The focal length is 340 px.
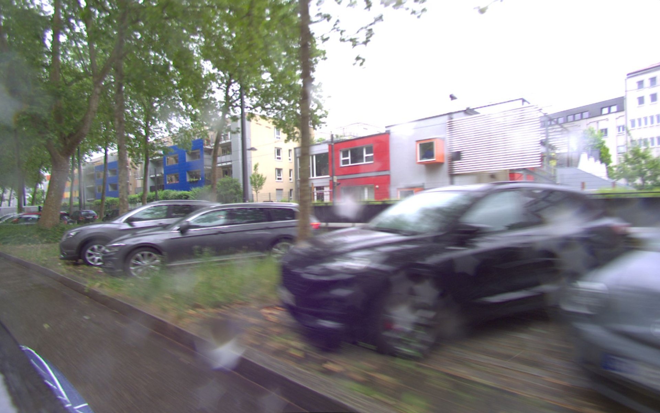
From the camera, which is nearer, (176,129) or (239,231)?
(239,231)

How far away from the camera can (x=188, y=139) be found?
105ft

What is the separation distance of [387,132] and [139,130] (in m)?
21.6

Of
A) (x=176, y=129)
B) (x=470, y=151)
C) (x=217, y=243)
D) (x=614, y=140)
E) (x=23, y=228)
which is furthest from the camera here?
(x=614, y=140)

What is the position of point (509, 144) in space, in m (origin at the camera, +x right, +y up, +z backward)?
(12.35, 3.95, -22.97)

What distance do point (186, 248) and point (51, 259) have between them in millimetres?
4810

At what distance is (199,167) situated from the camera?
47.0 metres

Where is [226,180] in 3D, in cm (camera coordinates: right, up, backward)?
(-1054, 256, -3684)

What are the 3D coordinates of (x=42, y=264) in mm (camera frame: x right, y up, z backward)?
(-6876, -1404, -8344)

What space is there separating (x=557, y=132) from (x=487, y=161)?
1853cm

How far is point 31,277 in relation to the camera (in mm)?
7249

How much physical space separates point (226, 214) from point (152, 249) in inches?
60.6

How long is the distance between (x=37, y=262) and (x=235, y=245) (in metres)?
5.56

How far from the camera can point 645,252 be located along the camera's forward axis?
99.7 inches

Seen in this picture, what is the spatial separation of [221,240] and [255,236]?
704mm

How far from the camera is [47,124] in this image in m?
17.9

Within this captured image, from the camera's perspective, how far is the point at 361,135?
61934 millimetres

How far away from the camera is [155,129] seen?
32966mm

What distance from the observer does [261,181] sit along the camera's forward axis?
3798 cm

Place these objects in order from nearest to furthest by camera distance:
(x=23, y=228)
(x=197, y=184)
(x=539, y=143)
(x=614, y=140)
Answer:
(x=23, y=228)
(x=539, y=143)
(x=197, y=184)
(x=614, y=140)

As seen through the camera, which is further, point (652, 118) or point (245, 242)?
point (652, 118)

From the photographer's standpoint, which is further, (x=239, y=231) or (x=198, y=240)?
(x=239, y=231)

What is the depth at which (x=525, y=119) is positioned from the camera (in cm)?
2234
